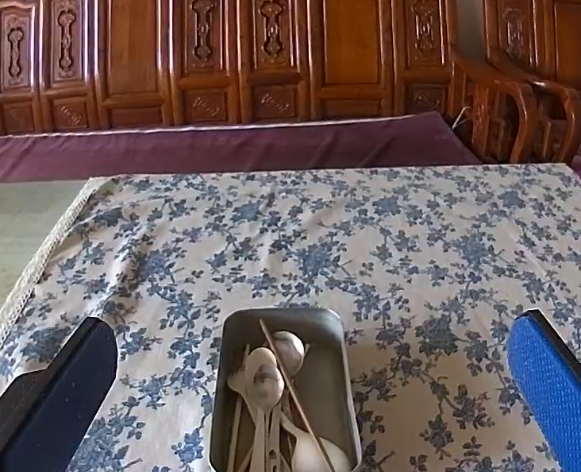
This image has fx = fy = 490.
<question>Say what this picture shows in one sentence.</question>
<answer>A metal tray of spoons and other utensils sits on a floral tablecloth, between two gripper fingers and in front of carved wooden seating.</answer>
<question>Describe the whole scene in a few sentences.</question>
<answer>A table covered with a floral cloth holds a rectangular metal tray containing spoons, a fork and thin sticks. Behind it is a long carved wooden bench with a dark cushion, and part of another wooden seat is at the right. Two gripper fingers reach in from the left and right edges.</answer>
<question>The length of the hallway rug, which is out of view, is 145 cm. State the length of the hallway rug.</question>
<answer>145 cm</answer>
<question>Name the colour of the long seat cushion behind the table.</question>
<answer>Dark maroon</answer>
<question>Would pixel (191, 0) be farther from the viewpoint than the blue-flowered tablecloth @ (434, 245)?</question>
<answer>Yep.</answer>
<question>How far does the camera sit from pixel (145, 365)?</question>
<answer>About 51.8 cm.</answer>
